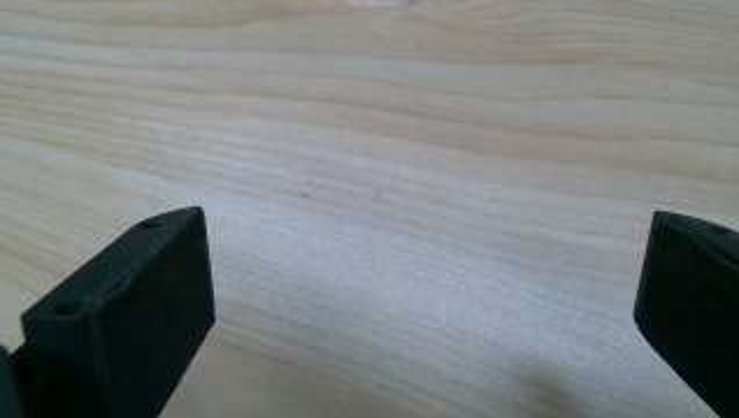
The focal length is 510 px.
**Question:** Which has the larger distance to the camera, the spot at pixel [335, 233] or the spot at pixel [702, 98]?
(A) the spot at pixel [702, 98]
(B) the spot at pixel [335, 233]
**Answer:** (A) the spot at pixel [702, 98]

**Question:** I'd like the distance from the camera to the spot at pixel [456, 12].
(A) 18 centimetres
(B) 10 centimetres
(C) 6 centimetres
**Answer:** (A) 18 centimetres

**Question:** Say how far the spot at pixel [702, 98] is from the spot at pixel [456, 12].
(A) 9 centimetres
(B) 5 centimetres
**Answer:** (A) 9 centimetres

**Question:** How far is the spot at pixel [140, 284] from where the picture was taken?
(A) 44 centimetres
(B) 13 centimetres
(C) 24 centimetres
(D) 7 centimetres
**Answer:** (D) 7 centimetres

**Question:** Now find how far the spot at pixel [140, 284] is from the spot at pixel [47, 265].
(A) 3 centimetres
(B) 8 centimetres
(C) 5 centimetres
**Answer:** (B) 8 centimetres

